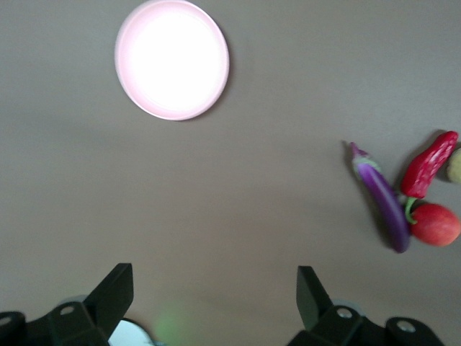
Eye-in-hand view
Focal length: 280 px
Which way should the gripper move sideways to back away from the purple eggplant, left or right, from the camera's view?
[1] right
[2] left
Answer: [2]
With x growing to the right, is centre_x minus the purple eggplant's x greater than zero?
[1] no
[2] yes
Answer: [1]
